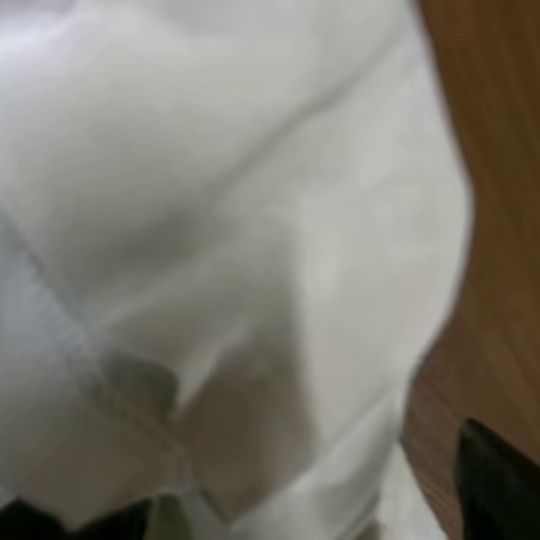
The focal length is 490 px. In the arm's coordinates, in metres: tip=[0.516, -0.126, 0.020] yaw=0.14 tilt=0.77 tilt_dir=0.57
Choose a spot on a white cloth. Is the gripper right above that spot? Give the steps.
White cloth: pixel (147, 210)
Spot straight below the gripper: (227, 398)
Offset right in the image: about -0.017 m
Offset up in the image: about 0.044 m
Image right, in the arm's axes = (cos(yaw), sin(yaw)) = (cos(0.14), sin(0.14)) = (0.990, 0.140)
Image up, in the arm's axes = (-sin(yaw), cos(yaw)) = (-0.140, 0.990)
Move = offset right * image right + offset up * image up = -0.017 * (0.990, 0.140) + 0.044 * (-0.140, 0.990) = (-0.023, 0.041) m
Target = tip + move = (0.516, -0.126) + (-0.023, 0.041) = (0.493, -0.085) m
Length of the move = sqrt((-0.023)^2 + 0.041^2) = 0.047 m
Lined up (within 0.02 m)? 0.047 >= 0.02, so no
